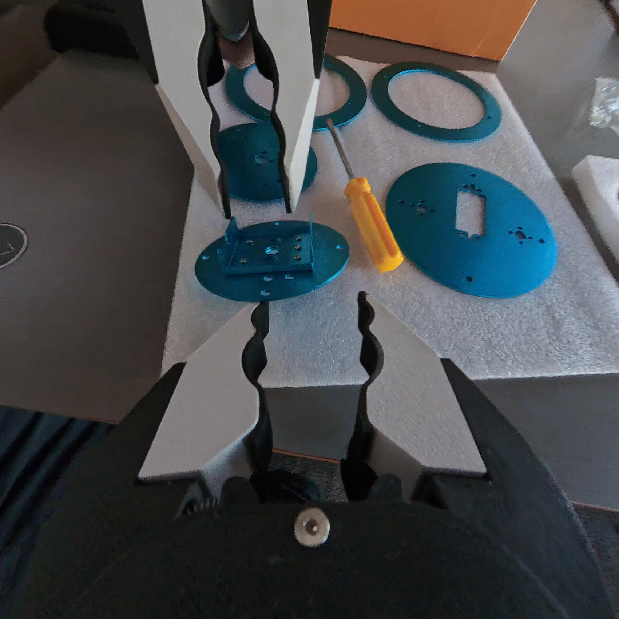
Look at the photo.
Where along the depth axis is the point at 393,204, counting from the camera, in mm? The depth is 206 mm.
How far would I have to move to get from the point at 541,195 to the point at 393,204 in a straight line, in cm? ~12.4 cm
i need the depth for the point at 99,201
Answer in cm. It's about 19.1 cm away.
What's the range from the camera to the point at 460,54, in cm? Maybe 32.9 cm.
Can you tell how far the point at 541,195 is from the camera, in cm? Depth: 22.7 cm.
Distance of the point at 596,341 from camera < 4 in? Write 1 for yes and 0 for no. 0
